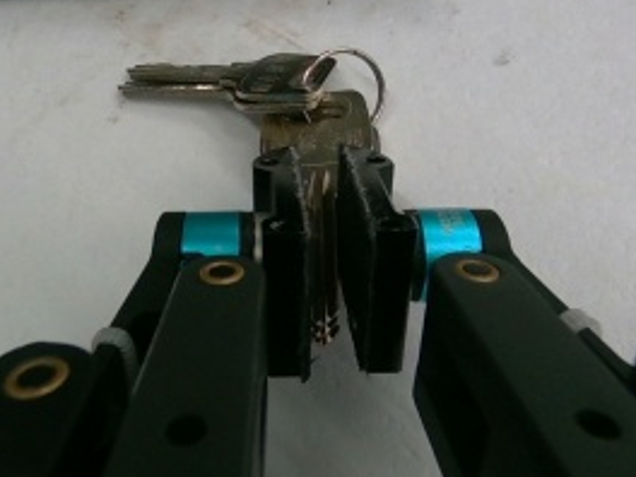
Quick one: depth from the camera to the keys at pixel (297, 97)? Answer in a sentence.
The keys at pixel (297, 97) sits 0.106 meters from the camera.
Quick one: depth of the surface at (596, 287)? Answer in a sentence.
The surface at (596, 287) sits 0.107 meters from the camera.
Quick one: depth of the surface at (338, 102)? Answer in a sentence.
The surface at (338, 102) sits 0.109 meters from the camera.
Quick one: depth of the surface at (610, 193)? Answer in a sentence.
The surface at (610, 193) sits 0.115 meters from the camera.
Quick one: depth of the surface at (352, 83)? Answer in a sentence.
The surface at (352, 83) sits 0.127 meters from the camera.
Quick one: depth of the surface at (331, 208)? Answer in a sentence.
The surface at (331, 208) sits 0.101 meters from the camera.
